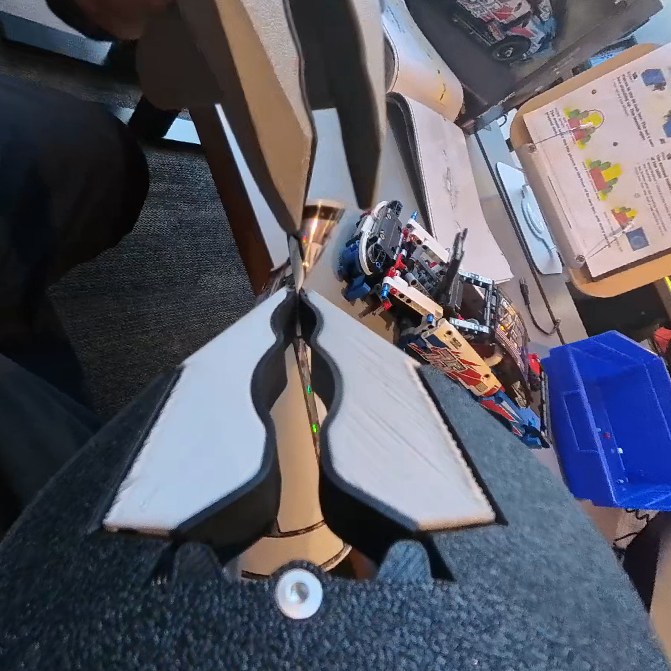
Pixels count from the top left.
From where the picture was taken, the spot at (16, 120) is about three hundred two millimetres away.
The spot at (601, 233) lies at a distance from the spot at (540, 541) of about seven hundred forty-seven millimetres.
Depth-wise, the spot at (338, 383) exceeds the spot at (220, 481) by twenty-six millimetres.
Between the spot at (540, 541) and the spot at (601, 233), the lens is nearest to the spot at (540, 541).
The spot at (220, 481) and the spot at (127, 272) are nine hundred seventy-nine millimetres apart.
